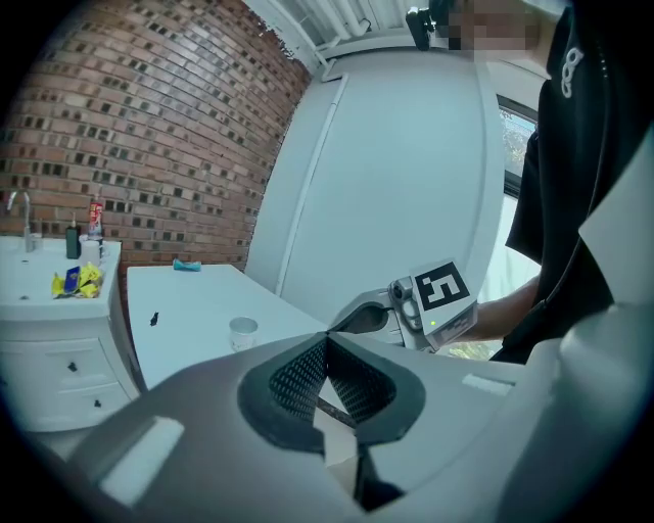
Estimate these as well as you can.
Could you estimate how far the point at x=307, y=304 is from the camera in cm? Round it.
=> 89 cm.
Distance of the point at x=265, y=219 from the lens in cm? Round it.
=> 106 cm.
Give me the depth of the point at x=209, y=334. (in cm) Round it.
=> 37 cm.
Let me know the depth of the point at x=216, y=260. (in cm) Round it.
=> 93 cm.
Determine whether the point at x=302, y=197 is positioned at a distance of less than 200 cm from the camera. (yes/no)
=> Yes.
